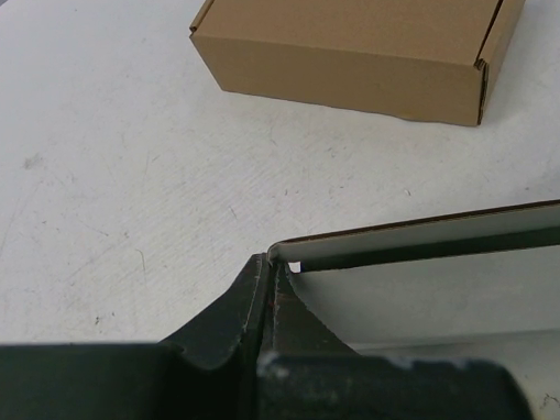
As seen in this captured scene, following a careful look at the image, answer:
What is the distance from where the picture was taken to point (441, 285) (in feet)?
0.42

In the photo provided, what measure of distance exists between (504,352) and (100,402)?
20.2 cm

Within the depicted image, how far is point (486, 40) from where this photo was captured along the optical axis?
201mm

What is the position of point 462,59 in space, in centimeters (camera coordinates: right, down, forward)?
(8.5, -7.0, 20.0)

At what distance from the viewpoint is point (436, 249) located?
13.0 cm

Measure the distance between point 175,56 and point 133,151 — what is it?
8.8 cm

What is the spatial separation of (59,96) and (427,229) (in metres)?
0.37

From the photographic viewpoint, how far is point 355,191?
0.814ft

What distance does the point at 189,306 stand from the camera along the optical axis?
0.26m

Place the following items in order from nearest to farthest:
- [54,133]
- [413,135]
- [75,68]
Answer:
[413,135]
[54,133]
[75,68]

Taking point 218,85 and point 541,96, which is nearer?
point 541,96

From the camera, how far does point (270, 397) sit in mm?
31

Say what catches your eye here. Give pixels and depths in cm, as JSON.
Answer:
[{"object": "brown box", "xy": [364, 39], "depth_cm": 22.5}, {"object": "white tabletop", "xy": [100, 170], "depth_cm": 32.8}, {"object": "paper box", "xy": [452, 291], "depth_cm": 12.9}]

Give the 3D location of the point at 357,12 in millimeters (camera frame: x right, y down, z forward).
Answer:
(42, -107, 234)

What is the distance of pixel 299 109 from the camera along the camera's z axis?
28.6 centimetres

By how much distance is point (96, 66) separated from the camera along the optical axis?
0.38 m

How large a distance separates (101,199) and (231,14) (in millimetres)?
157

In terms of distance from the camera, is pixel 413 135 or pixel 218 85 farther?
pixel 218 85
